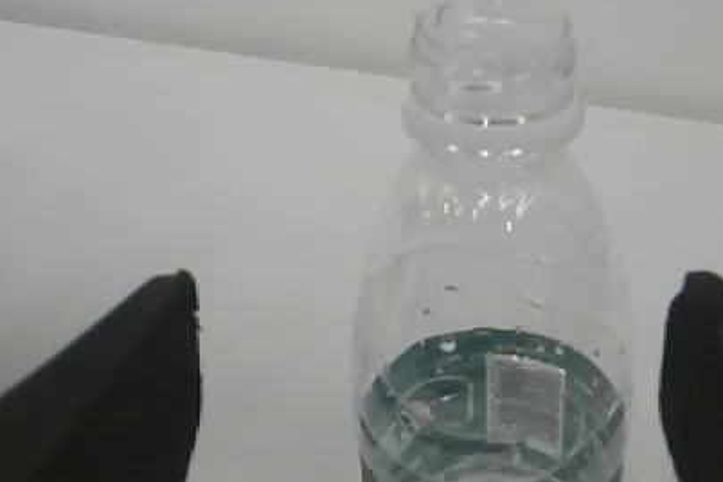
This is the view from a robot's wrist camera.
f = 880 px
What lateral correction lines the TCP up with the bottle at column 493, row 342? 0.017 meters to the right
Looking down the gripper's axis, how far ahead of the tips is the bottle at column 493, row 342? approx. 0.066 meters
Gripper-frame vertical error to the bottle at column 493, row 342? 0.059 meters down
